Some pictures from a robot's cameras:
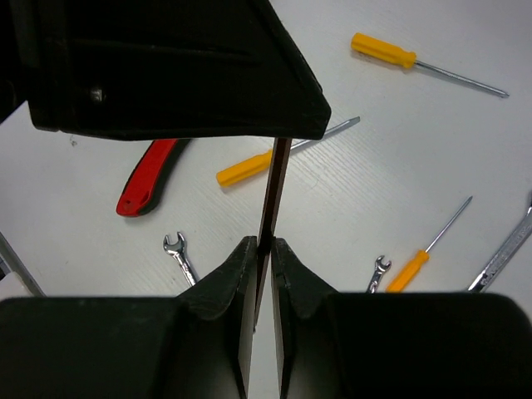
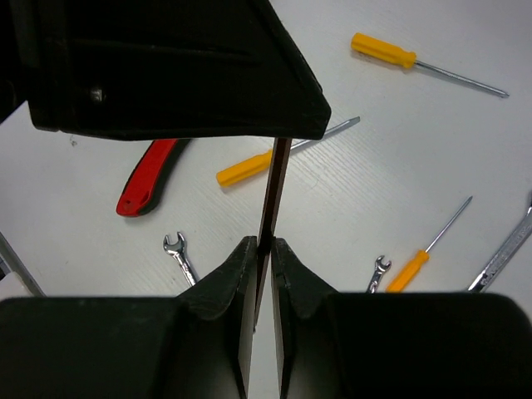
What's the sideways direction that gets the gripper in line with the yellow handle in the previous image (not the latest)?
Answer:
Right.
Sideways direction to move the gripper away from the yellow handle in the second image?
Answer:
Left.
